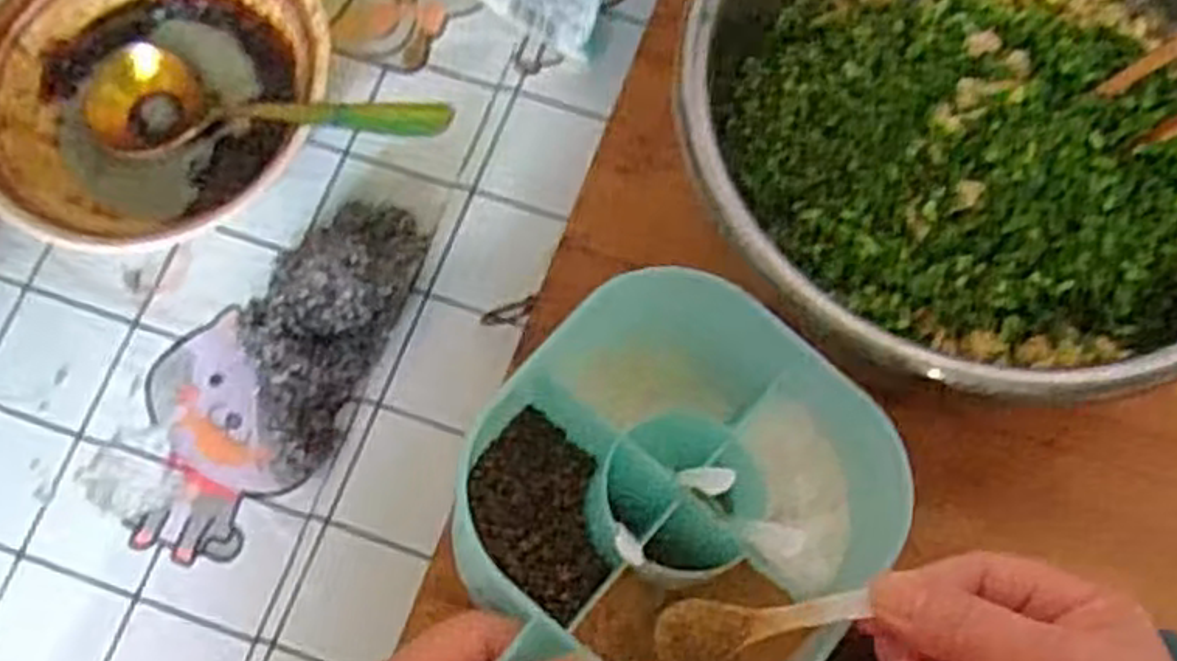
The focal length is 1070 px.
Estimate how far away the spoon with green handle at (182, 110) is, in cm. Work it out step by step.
Opposite edges: (76, 112), (453, 112)
Actual size ≈ 17.5 cm
Size in pixels = 453 − 76 = 377 px
Depth = focal length × actual size ÷ size in pixels = 1070 × 17.5 ÷ 377 = 49.7 cm
